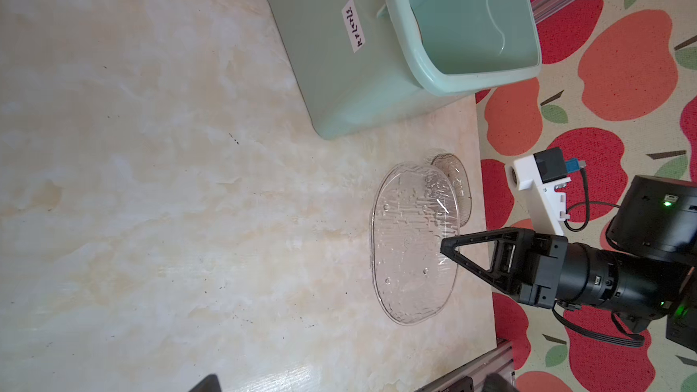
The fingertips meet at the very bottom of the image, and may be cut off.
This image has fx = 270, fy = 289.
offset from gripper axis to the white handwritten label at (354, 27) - right 0.005 meters, then up 0.139 meters
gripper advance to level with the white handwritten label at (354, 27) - 0.255 meters
